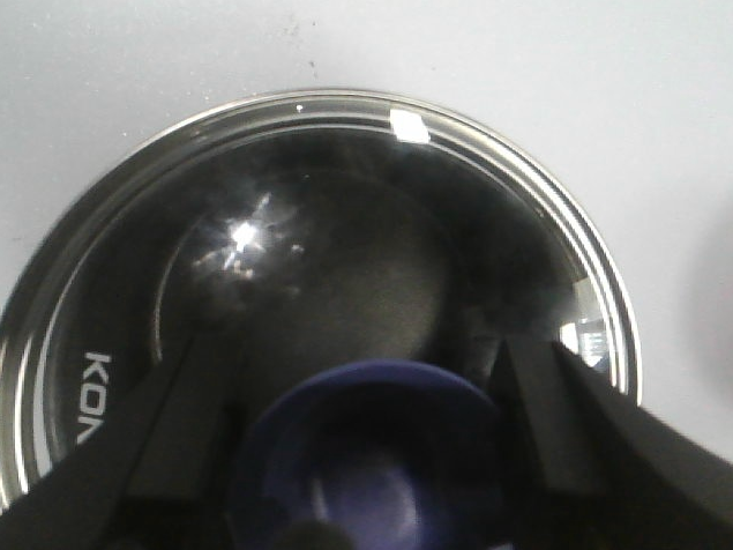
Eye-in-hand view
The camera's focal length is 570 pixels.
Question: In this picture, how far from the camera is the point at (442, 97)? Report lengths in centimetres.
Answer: Around 24.3 centimetres.

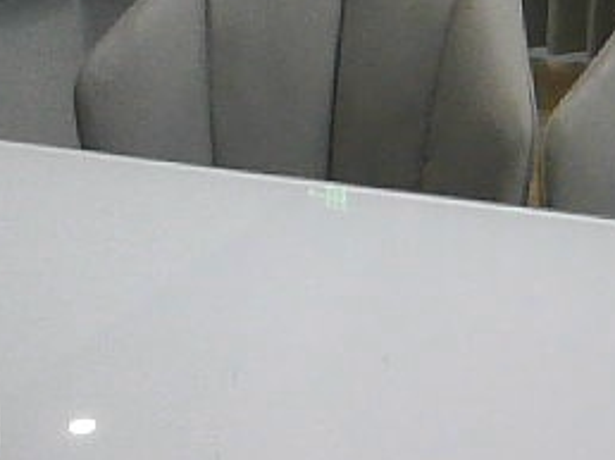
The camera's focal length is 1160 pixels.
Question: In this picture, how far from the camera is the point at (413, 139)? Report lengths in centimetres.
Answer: Around 116.6 centimetres.

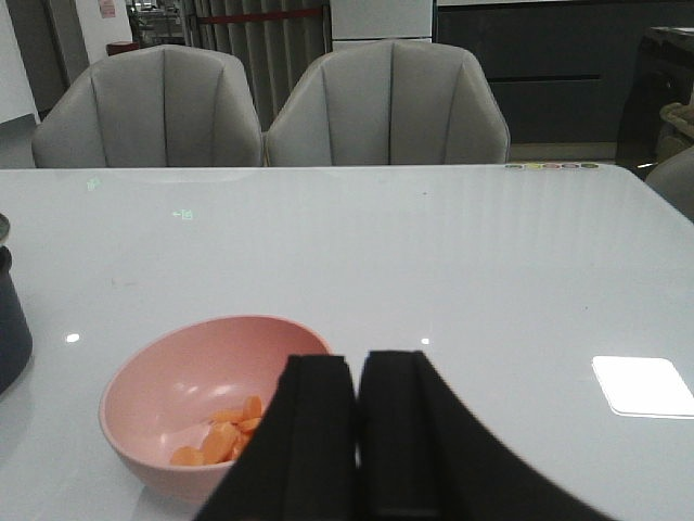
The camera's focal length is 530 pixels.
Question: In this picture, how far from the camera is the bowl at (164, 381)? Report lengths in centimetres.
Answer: Around 36.1 centimetres.

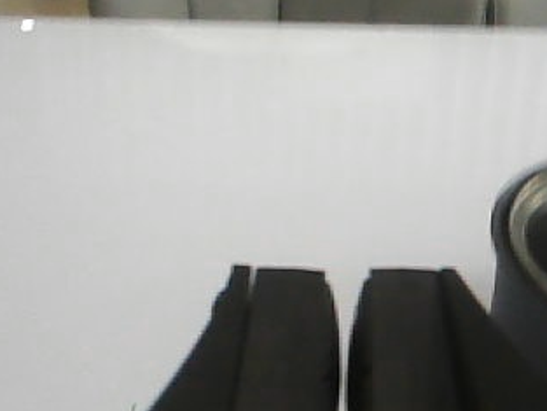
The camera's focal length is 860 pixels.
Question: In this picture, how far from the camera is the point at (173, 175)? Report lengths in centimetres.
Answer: Around 56.9 centimetres.

